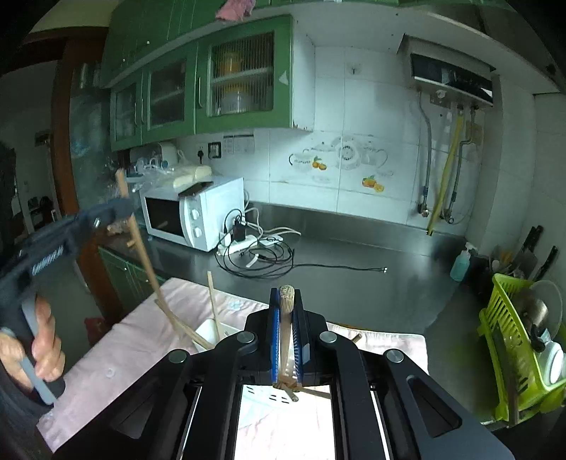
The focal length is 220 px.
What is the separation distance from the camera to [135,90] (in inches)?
28.04

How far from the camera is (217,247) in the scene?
0.888m

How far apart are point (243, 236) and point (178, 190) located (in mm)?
331

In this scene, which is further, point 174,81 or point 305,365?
point 174,81

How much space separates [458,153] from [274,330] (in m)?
0.986

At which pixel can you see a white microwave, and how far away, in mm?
(198, 216), 774 mm

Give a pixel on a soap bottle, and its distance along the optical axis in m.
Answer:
(462, 262), 0.649 m

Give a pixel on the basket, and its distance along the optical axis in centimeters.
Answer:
(209, 327), 34.3 centimeters

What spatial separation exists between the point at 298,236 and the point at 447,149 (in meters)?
0.792

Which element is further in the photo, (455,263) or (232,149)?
(232,149)

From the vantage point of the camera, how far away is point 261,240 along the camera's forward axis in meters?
0.937

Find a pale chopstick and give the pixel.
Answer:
(287, 301)

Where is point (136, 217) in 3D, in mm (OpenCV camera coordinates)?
(-842, -134, 1054)

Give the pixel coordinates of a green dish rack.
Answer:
[509,340]

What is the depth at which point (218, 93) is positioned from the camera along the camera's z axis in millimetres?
653

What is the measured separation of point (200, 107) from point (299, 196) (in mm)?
588

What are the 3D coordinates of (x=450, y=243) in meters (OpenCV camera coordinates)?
(0.779, 0.012, 0.789)

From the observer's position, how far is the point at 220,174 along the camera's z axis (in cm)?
108.7

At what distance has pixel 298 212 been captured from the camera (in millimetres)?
1019

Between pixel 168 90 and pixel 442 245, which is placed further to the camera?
pixel 442 245

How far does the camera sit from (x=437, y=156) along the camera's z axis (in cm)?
68.7

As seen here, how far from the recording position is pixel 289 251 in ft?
2.890
